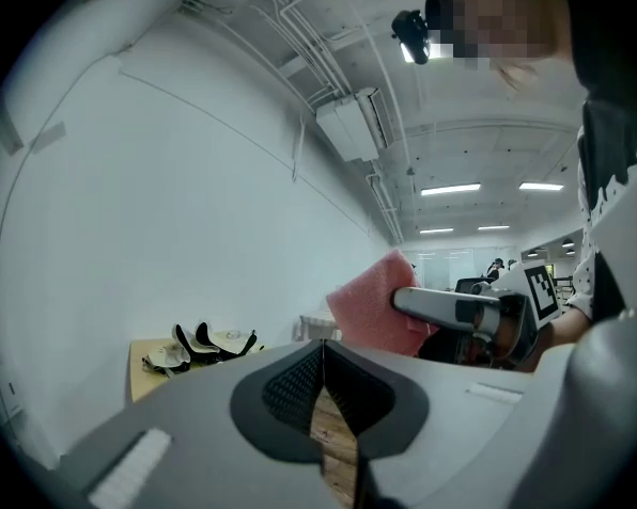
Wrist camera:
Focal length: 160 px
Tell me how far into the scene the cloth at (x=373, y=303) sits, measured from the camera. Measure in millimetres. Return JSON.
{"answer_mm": 156}

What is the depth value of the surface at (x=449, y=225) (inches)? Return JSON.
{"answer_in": 193.2}

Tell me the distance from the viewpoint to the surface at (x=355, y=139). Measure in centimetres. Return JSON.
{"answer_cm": 179.4}

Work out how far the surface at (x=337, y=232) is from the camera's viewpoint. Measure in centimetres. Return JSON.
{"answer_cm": 221.8}

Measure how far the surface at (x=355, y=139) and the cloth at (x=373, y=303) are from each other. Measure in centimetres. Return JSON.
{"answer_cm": 228.4}

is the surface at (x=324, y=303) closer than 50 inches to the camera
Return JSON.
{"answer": false}

